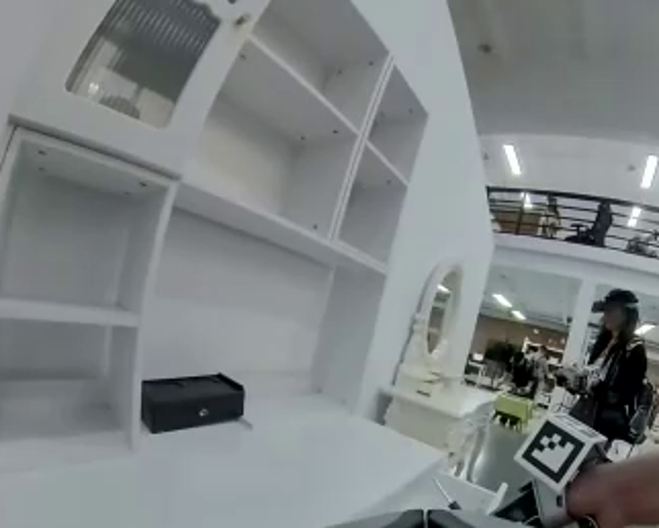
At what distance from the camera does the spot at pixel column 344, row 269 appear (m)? 1.17 meters
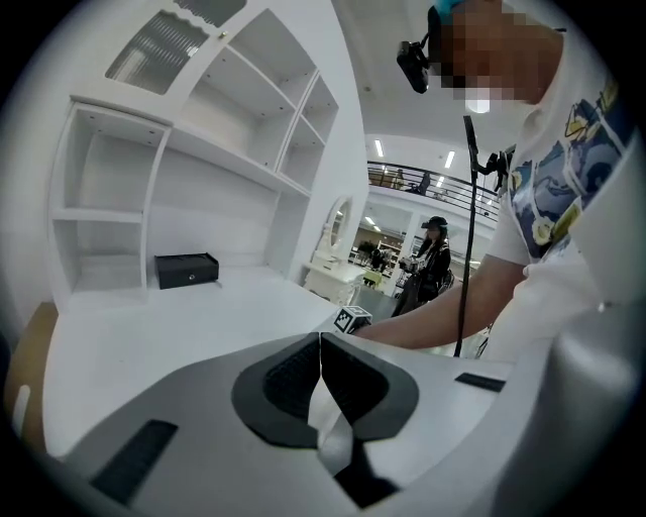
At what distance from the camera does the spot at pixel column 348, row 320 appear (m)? 0.37 meters
